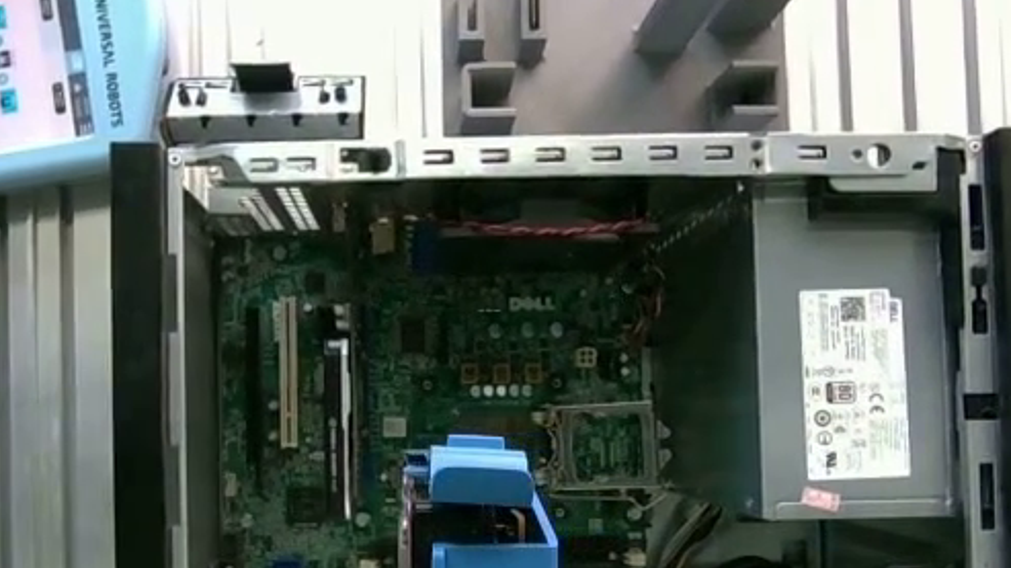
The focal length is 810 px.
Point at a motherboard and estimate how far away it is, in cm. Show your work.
Location: (382, 337)
Opposite edges: (222, 440), (657, 433)
Span in the image = sqrt((657 - 222)^2 + (440 - 433)^2) = 435 px
Real span: about 24.6 cm
Depth = focal length * real span / span in the image = 810 * 24.6 / 435 = 45.8 cm
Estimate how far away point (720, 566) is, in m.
0.457
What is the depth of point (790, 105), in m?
0.492
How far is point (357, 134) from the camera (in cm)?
35.9
